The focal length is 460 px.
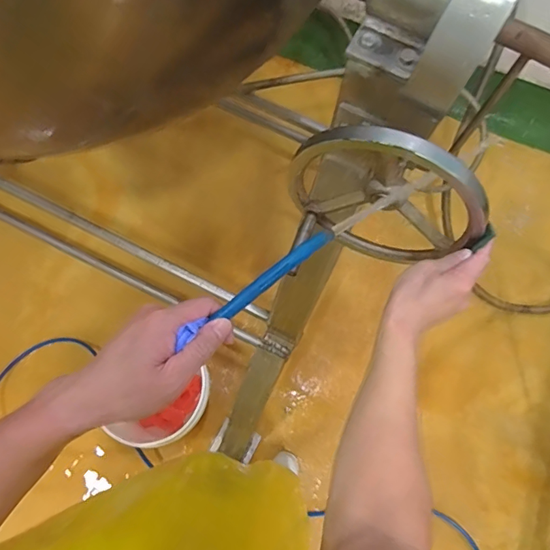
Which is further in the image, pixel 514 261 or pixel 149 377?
pixel 514 261

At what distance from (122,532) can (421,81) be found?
47.4 centimetres

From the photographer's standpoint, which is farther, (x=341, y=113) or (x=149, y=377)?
(x=341, y=113)

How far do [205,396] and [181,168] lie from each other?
948 millimetres

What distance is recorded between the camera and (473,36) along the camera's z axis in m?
0.39

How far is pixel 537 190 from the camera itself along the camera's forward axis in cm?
157.7

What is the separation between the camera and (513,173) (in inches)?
63.81

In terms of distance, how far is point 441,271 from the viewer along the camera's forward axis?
507 millimetres

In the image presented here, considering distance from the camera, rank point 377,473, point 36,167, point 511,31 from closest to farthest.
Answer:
1. point 377,473
2. point 511,31
3. point 36,167

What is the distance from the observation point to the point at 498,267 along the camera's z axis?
162.0 centimetres

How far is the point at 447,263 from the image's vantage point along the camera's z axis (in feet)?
1.71

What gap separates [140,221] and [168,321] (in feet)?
4.79

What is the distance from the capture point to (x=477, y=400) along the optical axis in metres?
1.44

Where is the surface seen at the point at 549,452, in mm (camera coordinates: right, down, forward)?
(841, 543, 1395)

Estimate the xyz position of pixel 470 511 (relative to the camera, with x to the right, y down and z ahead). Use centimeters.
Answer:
(58.5, 70.8, 136.4)

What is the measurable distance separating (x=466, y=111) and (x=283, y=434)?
1122 mm

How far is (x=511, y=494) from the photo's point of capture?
1357 millimetres

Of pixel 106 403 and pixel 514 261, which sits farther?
pixel 514 261

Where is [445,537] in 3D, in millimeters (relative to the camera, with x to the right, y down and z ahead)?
(478, 734, 1275)

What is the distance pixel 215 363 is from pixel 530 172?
4.118ft

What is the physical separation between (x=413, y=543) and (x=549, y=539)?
4.125 ft

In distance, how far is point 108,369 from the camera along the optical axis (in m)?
0.34

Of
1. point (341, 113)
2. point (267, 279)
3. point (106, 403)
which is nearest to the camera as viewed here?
point (106, 403)
